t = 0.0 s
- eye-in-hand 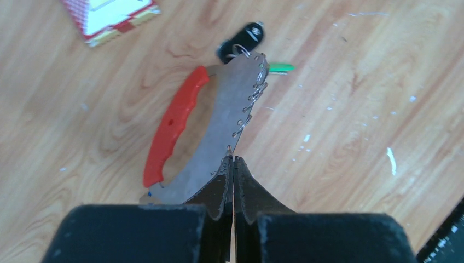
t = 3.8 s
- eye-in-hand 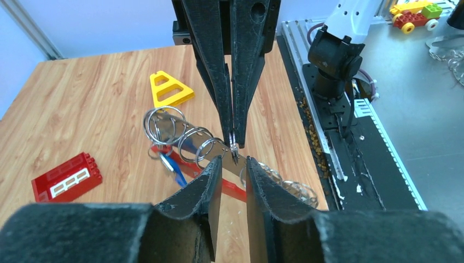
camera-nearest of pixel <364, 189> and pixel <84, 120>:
pixel <364, 189>
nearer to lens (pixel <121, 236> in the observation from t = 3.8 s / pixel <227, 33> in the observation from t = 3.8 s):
pixel <121, 236> in the observation from t = 3.8 s
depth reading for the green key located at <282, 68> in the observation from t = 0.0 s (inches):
9.1
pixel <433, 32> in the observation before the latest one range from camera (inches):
9.7
